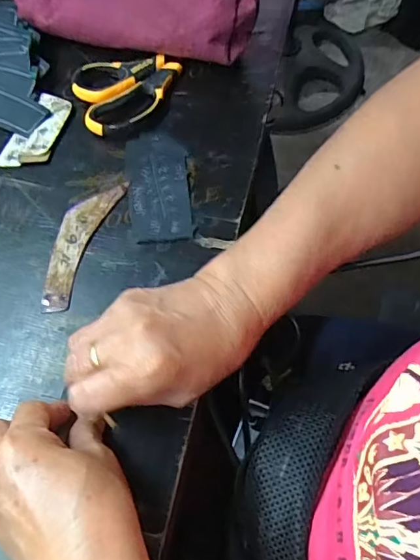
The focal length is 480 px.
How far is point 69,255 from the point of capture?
38.0 centimetres

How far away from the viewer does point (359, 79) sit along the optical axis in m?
1.553

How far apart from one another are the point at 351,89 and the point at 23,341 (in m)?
1.440

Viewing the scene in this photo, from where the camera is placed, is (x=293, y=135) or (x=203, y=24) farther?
(x=293, y=135)

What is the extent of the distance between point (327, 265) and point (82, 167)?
234 mm

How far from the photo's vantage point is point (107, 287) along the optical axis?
368 mm

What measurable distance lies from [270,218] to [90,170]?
0.186 metres

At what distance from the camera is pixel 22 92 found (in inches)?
17.68

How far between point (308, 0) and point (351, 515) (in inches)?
66.31

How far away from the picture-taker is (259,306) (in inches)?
11.65

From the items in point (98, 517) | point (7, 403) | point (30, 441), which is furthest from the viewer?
point (7, 403)

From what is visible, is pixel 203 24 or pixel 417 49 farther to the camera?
pixel 417 49

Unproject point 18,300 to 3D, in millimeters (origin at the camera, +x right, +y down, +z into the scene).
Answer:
(-147, 16, 360)

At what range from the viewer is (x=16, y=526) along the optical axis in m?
0.217

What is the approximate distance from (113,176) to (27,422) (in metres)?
0.238

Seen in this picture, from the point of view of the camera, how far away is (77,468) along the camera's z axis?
0.750 ft

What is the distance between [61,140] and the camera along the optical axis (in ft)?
1.433

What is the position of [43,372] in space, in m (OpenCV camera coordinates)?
(-0.120, 0.067, 0.333)

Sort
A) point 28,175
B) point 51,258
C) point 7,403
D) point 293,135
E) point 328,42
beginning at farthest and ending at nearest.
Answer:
point 328,42, point 293,135, point 28,175, point 51,258, point 7,403

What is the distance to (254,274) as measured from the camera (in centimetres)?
29.9

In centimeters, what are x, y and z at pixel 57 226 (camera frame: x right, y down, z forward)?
(-12.7, -4.4, 39.7)

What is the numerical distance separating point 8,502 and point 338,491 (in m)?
0.179

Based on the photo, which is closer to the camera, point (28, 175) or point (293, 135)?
point (28, 175)
